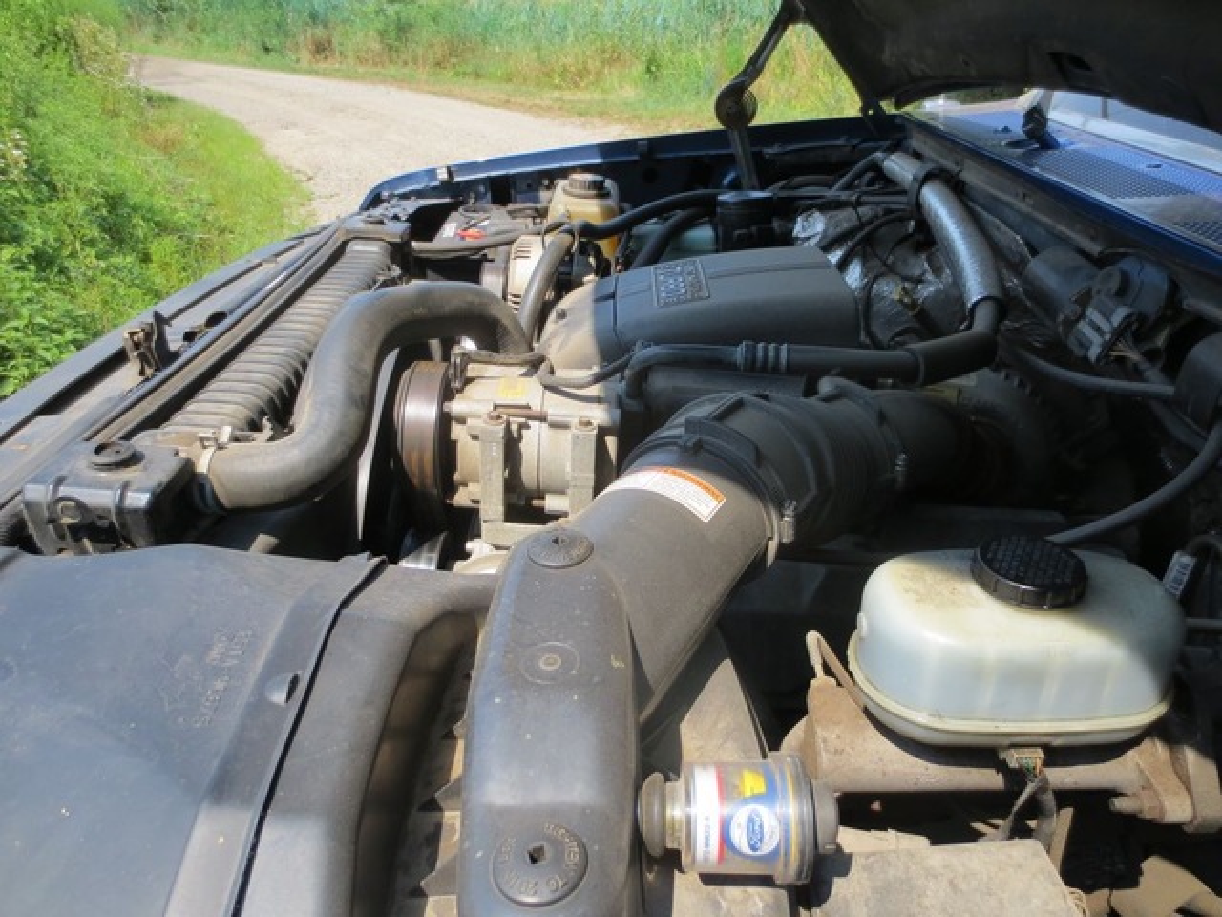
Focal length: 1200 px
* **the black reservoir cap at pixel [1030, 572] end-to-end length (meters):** 0.062
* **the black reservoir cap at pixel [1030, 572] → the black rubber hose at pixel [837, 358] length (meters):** 0.292
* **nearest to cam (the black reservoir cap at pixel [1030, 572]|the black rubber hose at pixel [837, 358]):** black reservoir cap
